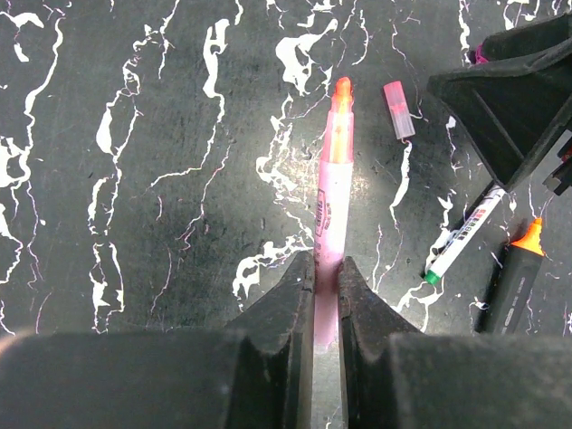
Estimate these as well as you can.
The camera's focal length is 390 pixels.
The pink cap @ [394, 89] is the target. Does the pink pen @ [335, 171] need to go farther from the camera or closer to it to reach it? Answer with one word.
Farther
camera fixed. does the pink cap @ [394, 89] move left or right to get centred horizontally?
Left
On screen, is the pink cap @ [394, 89] positioned down or up compared with the pink pen @ [335, 171]?
Up
Fingers open to 3 cm. Is the pink pen @ [335, 171] too wide for them? Write 1 for yes and 0 for no.
0
